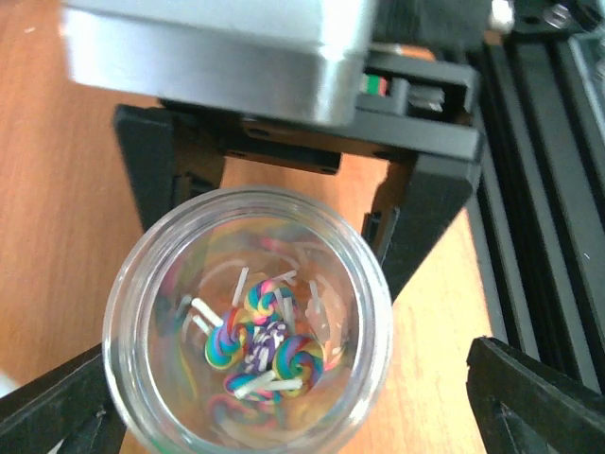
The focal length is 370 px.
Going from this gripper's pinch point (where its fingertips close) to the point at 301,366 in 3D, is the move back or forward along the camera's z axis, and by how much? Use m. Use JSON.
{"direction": "forward", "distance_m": 0.031}

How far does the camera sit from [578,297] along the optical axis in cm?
21.1

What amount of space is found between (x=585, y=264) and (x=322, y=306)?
18.7 centimetres

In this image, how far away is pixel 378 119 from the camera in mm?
104

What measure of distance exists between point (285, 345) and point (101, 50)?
105 millimetres

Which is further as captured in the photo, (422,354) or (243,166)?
(243,166)

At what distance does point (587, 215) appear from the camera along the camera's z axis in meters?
0.224

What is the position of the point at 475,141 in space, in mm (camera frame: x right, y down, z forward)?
(49, -24, 103)

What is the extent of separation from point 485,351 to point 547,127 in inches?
8.61

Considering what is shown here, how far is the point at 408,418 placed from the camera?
189mm

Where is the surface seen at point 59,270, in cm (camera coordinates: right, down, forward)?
(-13.6, 2.3, 20.8)

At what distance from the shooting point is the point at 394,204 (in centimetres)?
11.4

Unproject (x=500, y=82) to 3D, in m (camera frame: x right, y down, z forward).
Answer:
(0.138, -0.100, 0.251)

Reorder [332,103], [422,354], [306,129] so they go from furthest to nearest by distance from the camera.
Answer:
1. [422,354]
2. [306,129]
3. [332,103]

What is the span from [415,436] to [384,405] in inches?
0.83

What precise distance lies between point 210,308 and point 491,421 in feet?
0.279

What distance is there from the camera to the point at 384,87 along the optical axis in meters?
0.109

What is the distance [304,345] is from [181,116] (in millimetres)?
85

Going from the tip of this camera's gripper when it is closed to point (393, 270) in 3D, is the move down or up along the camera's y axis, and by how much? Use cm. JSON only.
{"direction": "up", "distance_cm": 2.1}

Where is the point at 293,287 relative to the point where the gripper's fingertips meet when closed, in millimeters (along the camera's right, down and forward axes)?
(-3, -14, 32)

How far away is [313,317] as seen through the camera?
0.124 meters

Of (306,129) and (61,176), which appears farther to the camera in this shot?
(61,176)

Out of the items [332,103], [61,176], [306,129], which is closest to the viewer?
[332,103]

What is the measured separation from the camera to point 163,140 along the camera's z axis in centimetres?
10.8

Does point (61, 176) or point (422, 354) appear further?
point (61, 176)

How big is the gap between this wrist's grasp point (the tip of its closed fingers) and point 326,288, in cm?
2.8

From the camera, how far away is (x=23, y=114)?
237mm
